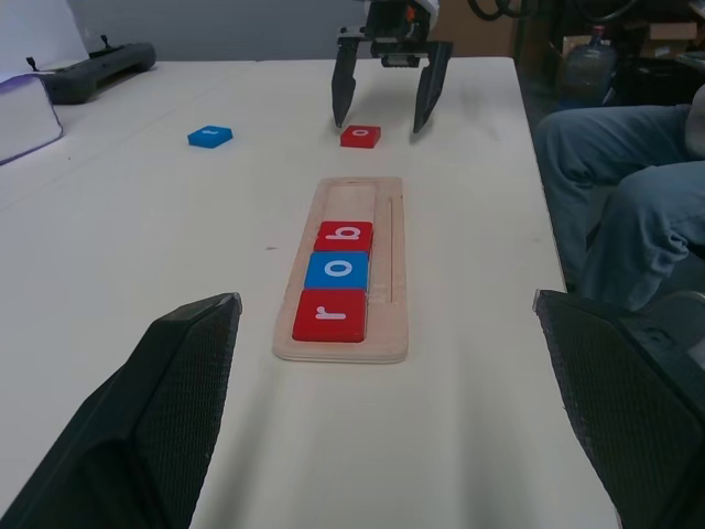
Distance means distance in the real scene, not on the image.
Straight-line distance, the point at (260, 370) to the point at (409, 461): 0.07 meters.
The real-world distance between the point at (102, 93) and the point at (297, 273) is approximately 0.51 meters.
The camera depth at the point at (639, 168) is 0.92 meters.
